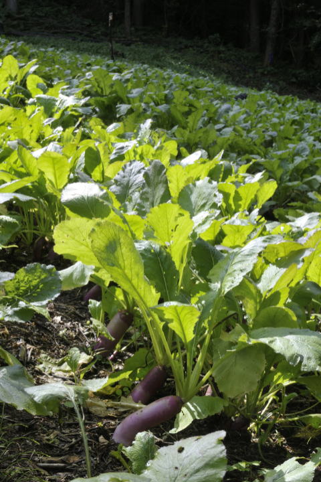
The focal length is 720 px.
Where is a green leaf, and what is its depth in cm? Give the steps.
Position in the image: (122, 261)
Edges: (96, 223), (152, 305)
Size in the image = √((152 - 96)² + (305 - 223)²) = 99 px
Physical size ≈ 16.9 cm
Depth = focal length · physical size / size in the image = 720 · 16.9 / 99 = 122.9 cm
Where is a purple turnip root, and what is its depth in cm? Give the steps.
Position in the image: (147, 418)
Edges: (112, 439), (180, 398)
Size in the image = √((180 - 112)² + (439 - 398)²) = 79 px
Physical size ≈ 13.9 cm
Depth = focal length · physical size / size in the image = 720 · 13.9 / 79 = 126.7 cm
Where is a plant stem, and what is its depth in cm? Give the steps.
Position in the image: (83, 437)
Edges: (73, 397), (91, 476)
Size in the image = √((91 - 73)² + (476 - 397)²) = 81 px
Physical size ≈ 12.3 cm
Depth = focal length · physical size / size in the image = 720 · 12.3 / 81 = 109.3 cm
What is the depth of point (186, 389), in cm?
131.1
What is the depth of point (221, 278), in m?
1.289
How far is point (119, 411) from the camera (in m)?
1.347
